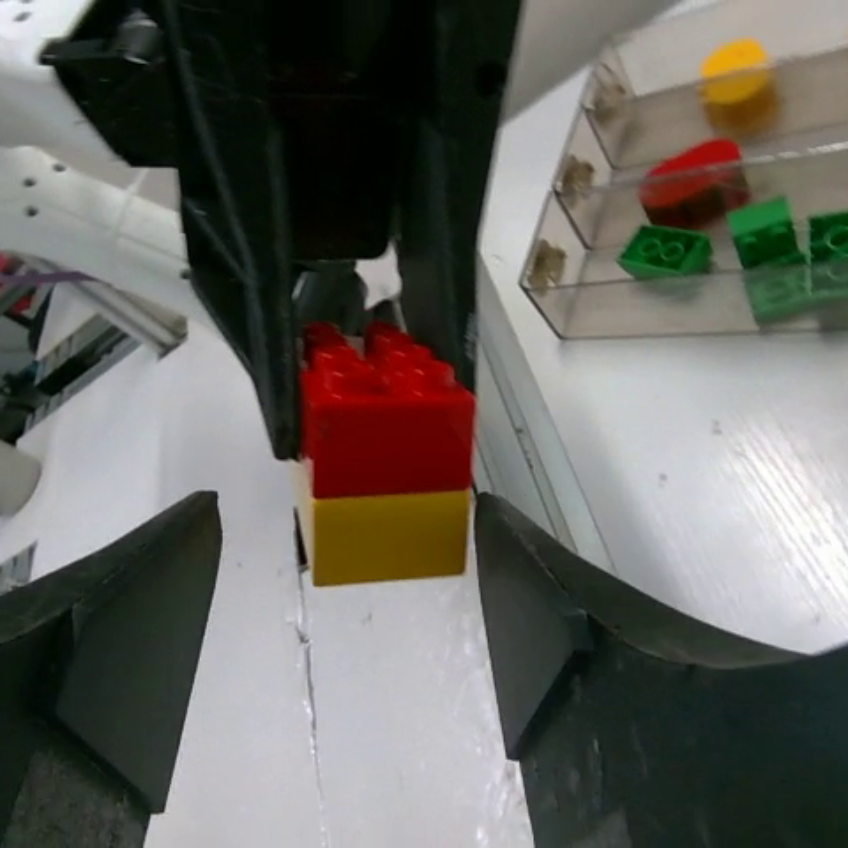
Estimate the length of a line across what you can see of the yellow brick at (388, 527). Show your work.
Real span ≈ 3.3 cm
Edges: (302, 527), (467, 527)
Apparent span = 467 - 302 = 165 px
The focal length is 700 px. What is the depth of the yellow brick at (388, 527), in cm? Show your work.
Distance = focal length · real span / apparent span = 700 · 3.3 / 165 = 14.0 cm
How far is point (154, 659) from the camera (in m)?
0.104
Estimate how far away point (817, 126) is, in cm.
44.3
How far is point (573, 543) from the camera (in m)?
0.410
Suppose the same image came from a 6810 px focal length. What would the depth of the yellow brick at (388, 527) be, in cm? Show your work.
Distance = focal length · real span / apparent span = 6810 · 3.3 / 165 = 136.2 cm
